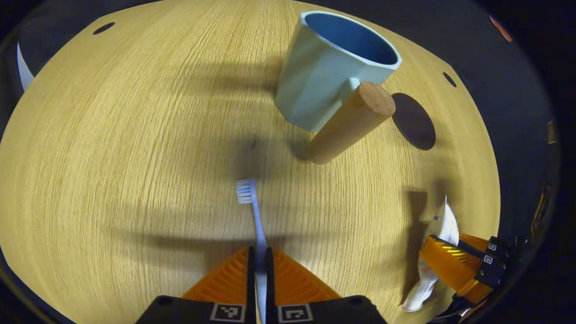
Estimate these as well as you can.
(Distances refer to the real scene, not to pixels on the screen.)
the spot at <195, 219> distance from the spot at <217, 190>: 36 millimetres
the spot at <222, 282> z distance from camera: 84 millimetres
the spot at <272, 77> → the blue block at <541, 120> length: not visible
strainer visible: no
can see the worktop: yes
